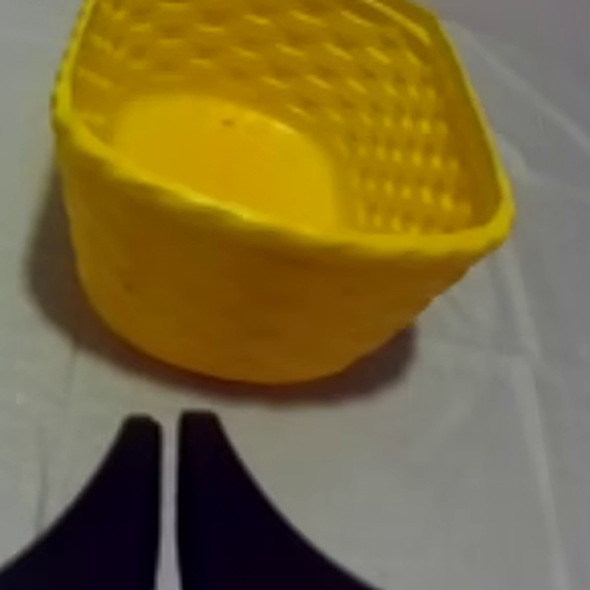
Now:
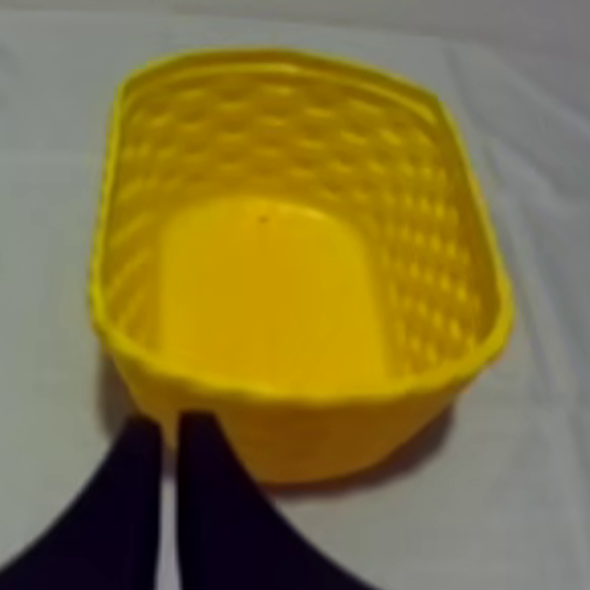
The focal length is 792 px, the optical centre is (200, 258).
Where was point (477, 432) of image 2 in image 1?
[439, 369]
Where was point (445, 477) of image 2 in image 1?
[403, 408]
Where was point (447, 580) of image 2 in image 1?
[401, 519]
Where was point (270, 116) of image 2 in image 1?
[256, 13]
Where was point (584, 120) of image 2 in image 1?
[558, 112]
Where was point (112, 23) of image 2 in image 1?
out of view
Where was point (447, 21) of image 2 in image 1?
out of view
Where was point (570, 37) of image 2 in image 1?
[550, 37]
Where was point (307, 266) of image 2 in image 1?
[269, 175]
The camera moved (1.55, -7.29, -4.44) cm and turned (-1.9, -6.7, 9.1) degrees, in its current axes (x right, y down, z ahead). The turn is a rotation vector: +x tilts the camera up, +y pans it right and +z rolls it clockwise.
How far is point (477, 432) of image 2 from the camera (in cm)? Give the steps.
Match in image 1: (439, 369)
Lens distortion: too large to triangulate
Depth ≈ 39.3 cm
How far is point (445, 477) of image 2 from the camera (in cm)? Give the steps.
Match in image 1: (403, 408)
Lens distortion: too large to triangulate
Depth ≈ 37.5 cm
